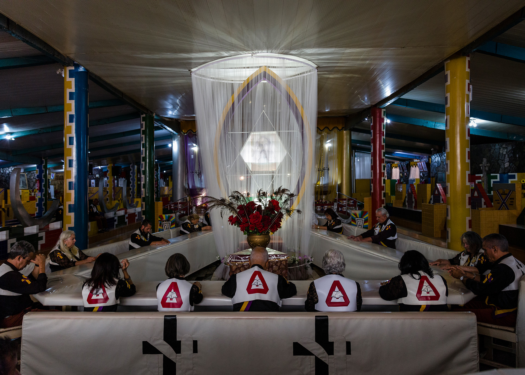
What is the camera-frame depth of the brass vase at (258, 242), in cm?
392.4
